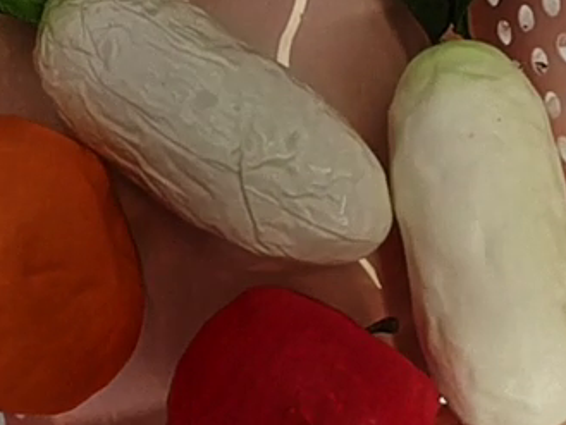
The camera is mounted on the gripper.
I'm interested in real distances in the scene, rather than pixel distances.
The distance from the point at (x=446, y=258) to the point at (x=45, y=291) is 10.5 cm.
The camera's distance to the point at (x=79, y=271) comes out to 13.5 cm.
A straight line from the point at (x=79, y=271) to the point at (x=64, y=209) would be 1.5 cm long.
